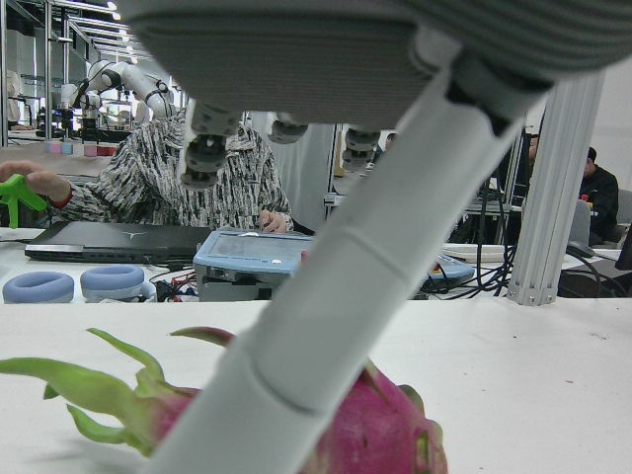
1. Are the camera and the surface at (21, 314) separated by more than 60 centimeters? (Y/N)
N.
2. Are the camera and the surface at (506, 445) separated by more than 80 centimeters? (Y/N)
N.
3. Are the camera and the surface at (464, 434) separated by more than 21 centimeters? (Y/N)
Y.
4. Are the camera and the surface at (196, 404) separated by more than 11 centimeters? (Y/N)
N.
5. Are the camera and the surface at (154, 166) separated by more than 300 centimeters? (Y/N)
N.
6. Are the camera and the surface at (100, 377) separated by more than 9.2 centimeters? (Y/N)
Y.
